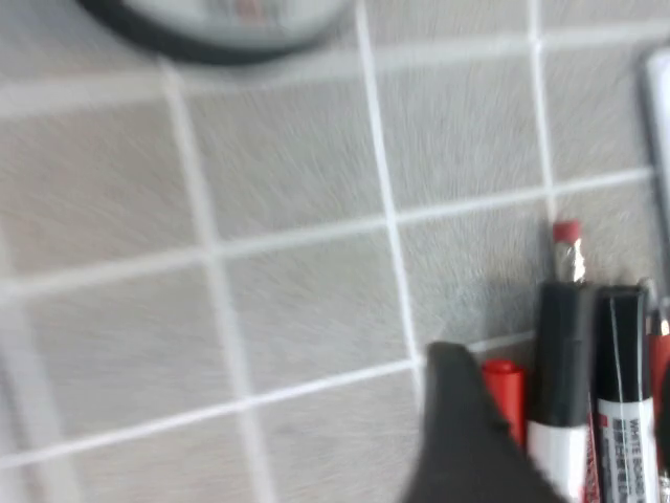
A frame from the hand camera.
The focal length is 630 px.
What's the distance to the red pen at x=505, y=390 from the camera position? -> approx. 18 cm
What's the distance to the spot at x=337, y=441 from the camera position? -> approx. 18 cm
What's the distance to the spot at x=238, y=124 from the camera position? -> approx. 16 cm
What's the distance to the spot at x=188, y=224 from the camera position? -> approx. 16 cm
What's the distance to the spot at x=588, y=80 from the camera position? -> approx. 19 cm
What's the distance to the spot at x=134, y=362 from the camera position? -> approx. 16 cm
